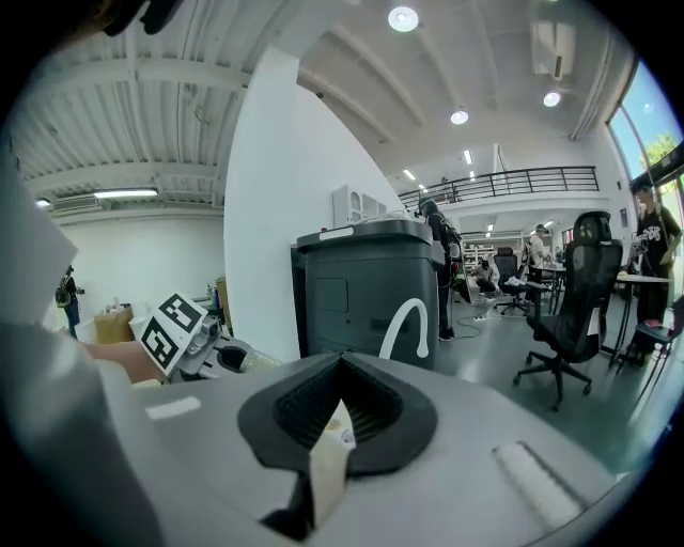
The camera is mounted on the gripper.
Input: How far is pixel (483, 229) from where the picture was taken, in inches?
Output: That's 163.5 in.
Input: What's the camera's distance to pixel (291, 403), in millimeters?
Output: I'd say 58 mm.
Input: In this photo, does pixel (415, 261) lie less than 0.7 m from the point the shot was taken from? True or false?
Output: True.
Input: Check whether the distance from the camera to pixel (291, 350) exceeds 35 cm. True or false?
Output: True.
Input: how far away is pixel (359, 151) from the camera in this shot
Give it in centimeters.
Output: Roughly 225.6 cm.
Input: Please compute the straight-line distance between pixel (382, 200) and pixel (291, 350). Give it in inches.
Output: About 103.5 in apart.
